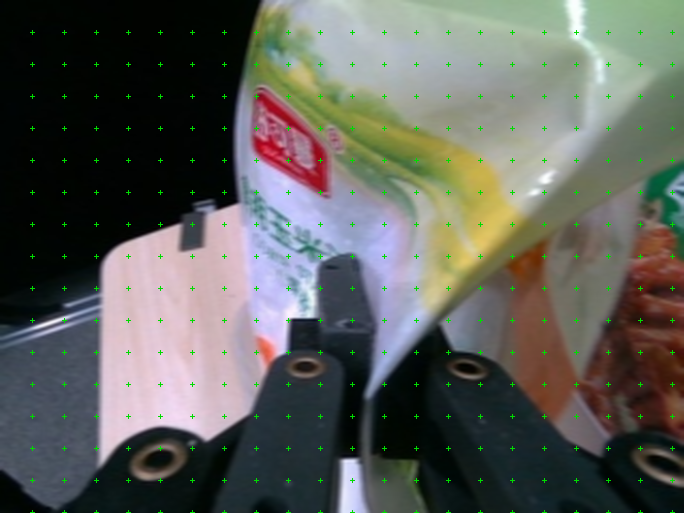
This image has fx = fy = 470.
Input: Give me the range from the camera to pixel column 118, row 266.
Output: About 0.397 meters.
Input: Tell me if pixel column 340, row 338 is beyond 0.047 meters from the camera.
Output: Yes.
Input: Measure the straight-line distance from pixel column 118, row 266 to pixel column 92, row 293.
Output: About 0.962 meters.
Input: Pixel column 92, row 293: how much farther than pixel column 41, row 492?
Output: About 0.301 meters.
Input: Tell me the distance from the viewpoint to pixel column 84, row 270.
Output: About 1.041 meters.
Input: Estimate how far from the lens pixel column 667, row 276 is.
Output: About 0.225 meters.
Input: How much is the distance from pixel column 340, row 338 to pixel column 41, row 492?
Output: About 1.156 meters.
